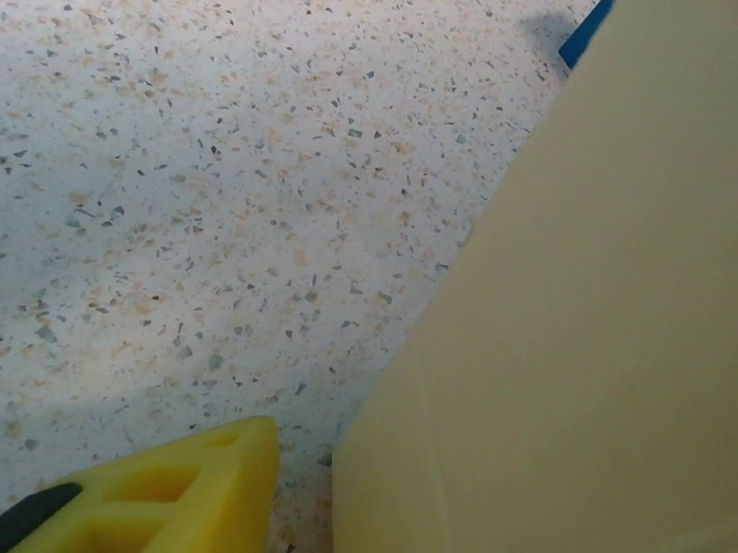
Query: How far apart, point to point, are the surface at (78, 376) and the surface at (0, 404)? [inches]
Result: 0.6 inches
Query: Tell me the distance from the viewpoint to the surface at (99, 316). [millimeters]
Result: 101 millimeters
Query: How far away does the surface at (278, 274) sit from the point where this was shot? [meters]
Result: 0.119 meters
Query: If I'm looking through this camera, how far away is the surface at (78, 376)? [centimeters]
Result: 9.6 centimeters
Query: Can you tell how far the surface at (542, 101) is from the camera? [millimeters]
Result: 184 millimeters
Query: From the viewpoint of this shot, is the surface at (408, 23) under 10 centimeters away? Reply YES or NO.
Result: NO
